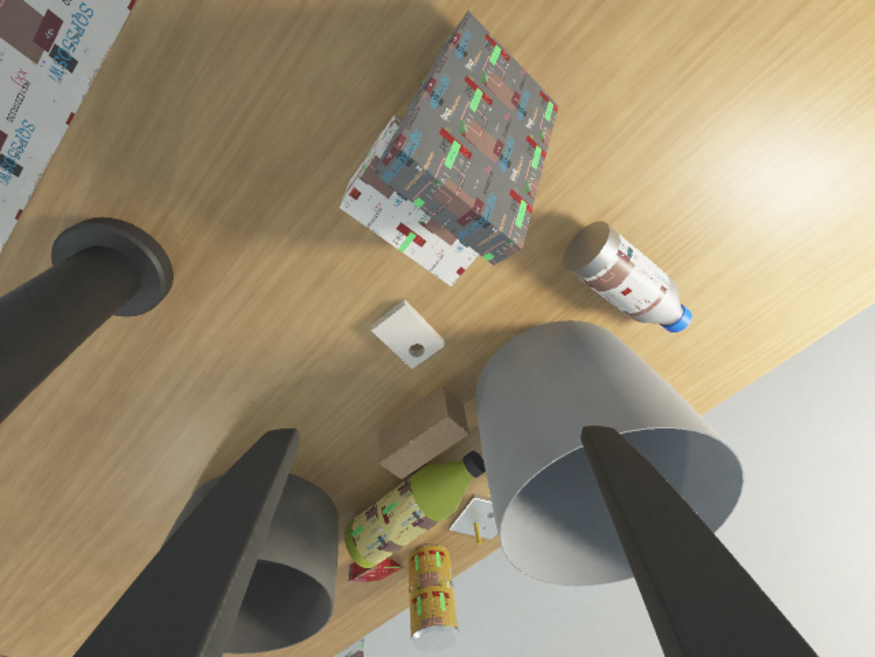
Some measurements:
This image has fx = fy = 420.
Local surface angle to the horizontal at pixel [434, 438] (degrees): 0
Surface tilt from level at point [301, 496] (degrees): 85
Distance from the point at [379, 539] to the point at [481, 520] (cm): 16.7
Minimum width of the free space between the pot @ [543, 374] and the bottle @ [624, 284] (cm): 2.7
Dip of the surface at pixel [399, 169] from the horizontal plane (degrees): 36
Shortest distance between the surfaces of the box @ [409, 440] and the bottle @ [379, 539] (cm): 3.2
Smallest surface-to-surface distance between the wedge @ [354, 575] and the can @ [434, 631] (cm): 1.7
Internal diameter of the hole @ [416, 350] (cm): 1.7
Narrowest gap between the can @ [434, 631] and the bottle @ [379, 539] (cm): 6.8
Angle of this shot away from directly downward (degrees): 31
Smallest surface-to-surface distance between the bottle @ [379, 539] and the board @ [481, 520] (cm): 4.9
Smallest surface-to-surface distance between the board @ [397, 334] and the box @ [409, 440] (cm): 5.0
